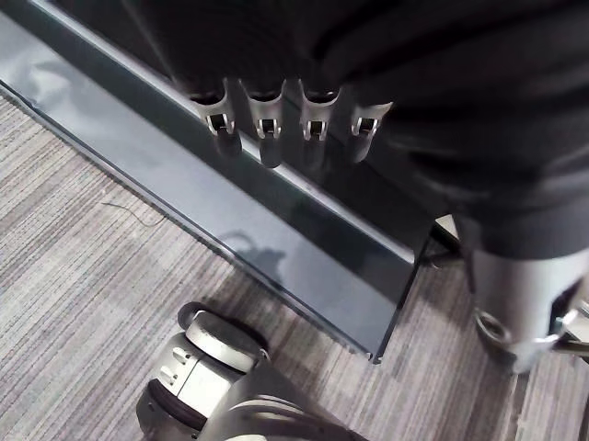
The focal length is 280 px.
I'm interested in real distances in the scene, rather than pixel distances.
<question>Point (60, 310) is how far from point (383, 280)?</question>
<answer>About 55.5 cm.</answer>
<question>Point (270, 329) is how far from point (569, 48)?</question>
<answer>About 57.2 cm.</answer>
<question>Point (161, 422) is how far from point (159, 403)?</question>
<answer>About 1.7 cm.</answer>
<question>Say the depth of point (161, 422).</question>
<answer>About 27.8 cm.</answer>
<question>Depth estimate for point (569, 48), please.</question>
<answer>About 4.5 cm.</answer>
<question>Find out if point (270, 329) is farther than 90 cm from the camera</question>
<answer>No.</answer>
